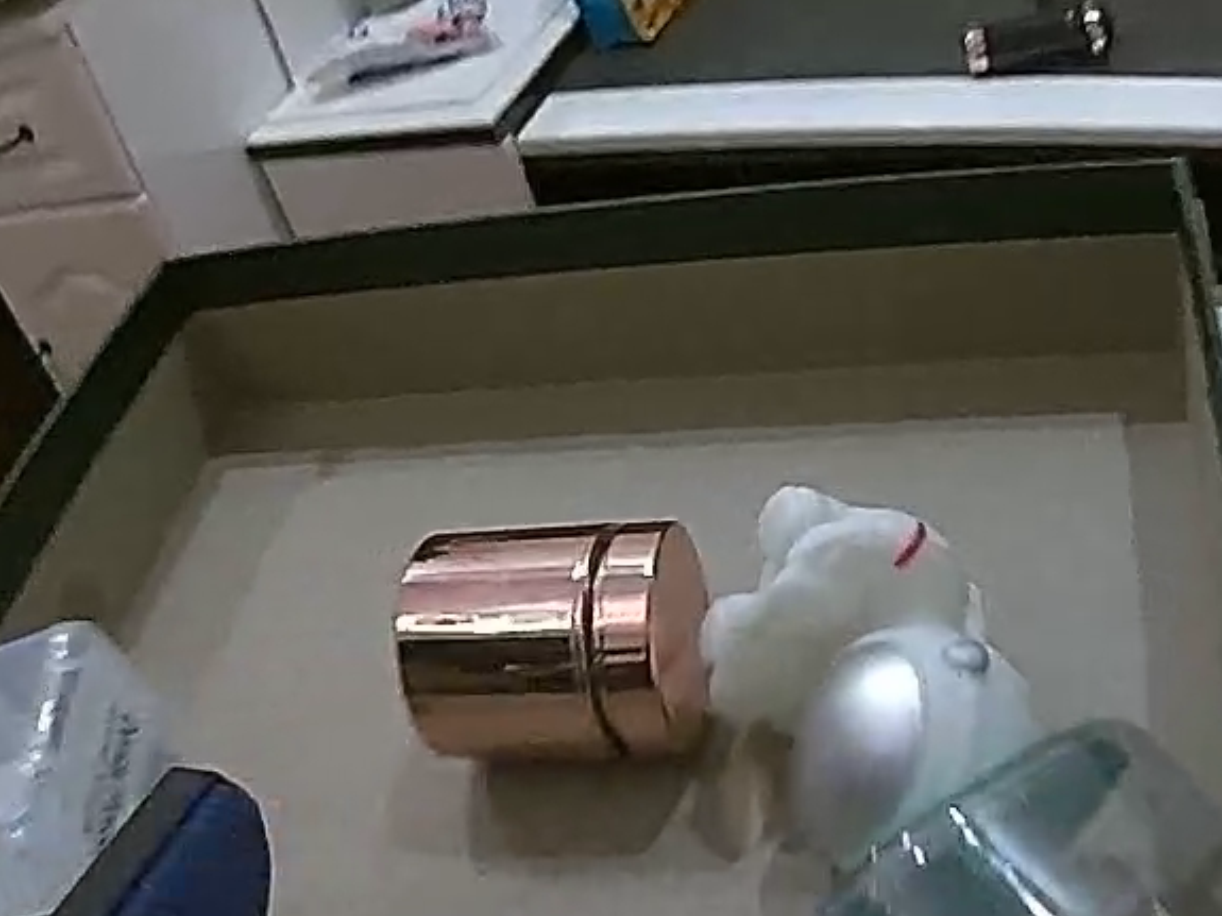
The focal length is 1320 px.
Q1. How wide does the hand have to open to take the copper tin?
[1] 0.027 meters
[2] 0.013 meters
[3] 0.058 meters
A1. 3

